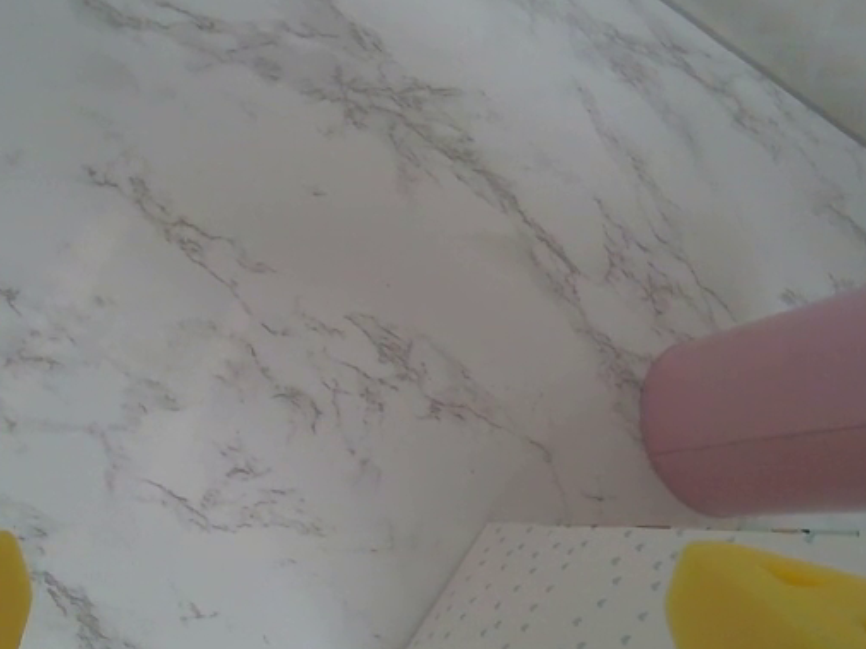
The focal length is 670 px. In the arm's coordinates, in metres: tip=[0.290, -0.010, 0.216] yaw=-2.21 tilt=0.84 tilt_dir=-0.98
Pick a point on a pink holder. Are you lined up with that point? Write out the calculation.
Pink holder: at (772, 410)
Spot straight below the gripper: (179, 554)
Gap right in the picture ≈ 0.254 m
Gap up in the picture ≈ 0.067 m
Picture right, in the arm's axes = (cos(yaw), sin(yaw)) = (cos(-2.21), sin(-2.21)) = (-0.597, -0.803)
Picture up, in the arm's axes = (-sin(yaw), cos(yaw)) = (0.803, -0.597)
Move = gap right × picture right + gap up × picture up = 0.254 × (-0.597, -0.803) + 0.067 × (0.803, -0.597) = (-0.098, -0.244) m
Target = tip + move = (0.290, -0.010) + (-0.098, -0.244) = (0.192, -0.254) m
Length of the move = √((-0.098)² + (-0.244)²) = 0.263 m
Lined up (within 0.02 m)? 0.263 ≥ 0.02, so no
